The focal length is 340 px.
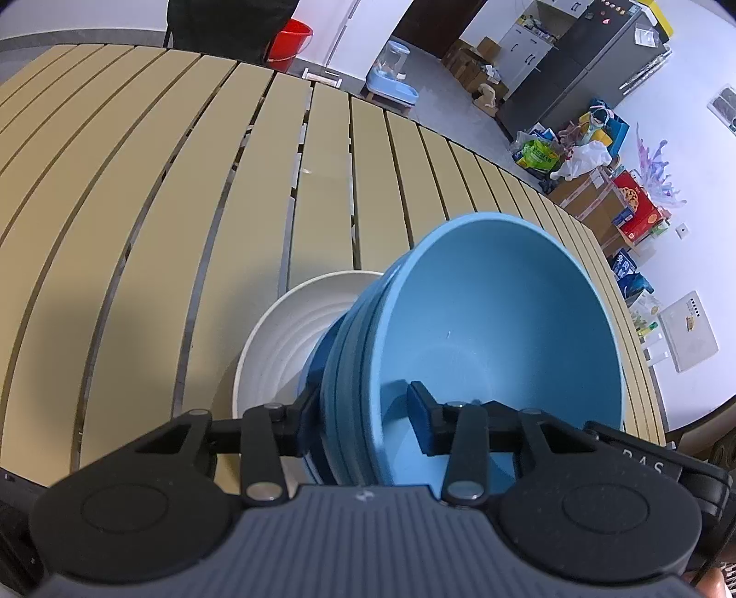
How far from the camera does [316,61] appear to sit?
1356mm

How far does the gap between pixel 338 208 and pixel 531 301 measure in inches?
7.74

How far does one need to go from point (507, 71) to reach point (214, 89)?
145.49 inches

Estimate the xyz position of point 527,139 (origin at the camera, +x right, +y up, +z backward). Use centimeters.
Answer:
(116.2, 122.8, -208.5)

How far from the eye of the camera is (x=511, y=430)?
0.09 meters

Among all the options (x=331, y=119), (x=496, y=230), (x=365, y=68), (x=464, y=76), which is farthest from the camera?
(x=464, y=76)

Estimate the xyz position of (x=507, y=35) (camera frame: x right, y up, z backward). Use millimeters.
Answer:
(1575, 3088, -2724)

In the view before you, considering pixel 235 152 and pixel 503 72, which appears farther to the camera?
pixel 503 72

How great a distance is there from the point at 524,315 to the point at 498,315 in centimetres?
1.5

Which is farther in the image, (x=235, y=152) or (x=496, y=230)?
(x=235, y=152)

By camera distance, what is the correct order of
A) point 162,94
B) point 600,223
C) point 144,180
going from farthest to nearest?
point 600,223 > point 162,94 > point 144,180

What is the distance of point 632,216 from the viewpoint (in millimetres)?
1506

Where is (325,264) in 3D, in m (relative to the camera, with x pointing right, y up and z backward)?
(-0.033, 0.034, -0.263)

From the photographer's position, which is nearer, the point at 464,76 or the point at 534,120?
the point at 534,120

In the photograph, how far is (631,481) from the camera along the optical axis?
4.9 cm

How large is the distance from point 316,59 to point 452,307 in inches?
67.40

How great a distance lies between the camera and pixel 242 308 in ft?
0.69

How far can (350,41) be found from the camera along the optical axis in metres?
1.27

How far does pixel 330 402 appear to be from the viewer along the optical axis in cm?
11.4

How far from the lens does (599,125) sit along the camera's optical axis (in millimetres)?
1778

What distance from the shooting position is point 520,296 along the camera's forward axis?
0.17 meters

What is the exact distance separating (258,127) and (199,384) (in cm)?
26.9

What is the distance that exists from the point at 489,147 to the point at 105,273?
94.83 inches
